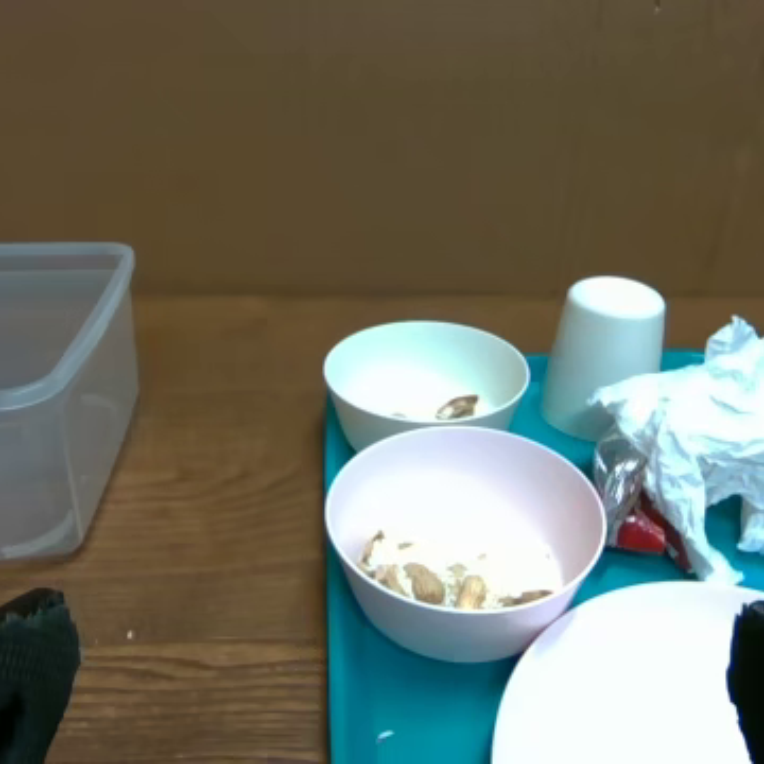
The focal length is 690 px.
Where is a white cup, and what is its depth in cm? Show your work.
Position in the image: (608, 342)
Opposite edges: (585, 439), (627, 278)
Span in pixels = sqrt((627 - 585)^2 + (439 - 278)^2) = 166 px
Real span: about 9.9 cm
Depth = focal length * real span / span in pixels = 690 * 9.9 / 166 = 41.2 cm
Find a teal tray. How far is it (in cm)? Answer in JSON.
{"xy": [410, 701], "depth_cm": 26.5}
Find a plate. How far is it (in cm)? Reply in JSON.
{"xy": [618, 690], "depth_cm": 26.4}
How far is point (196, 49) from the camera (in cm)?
51.2
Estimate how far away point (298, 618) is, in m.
0.30
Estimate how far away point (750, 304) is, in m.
0.62
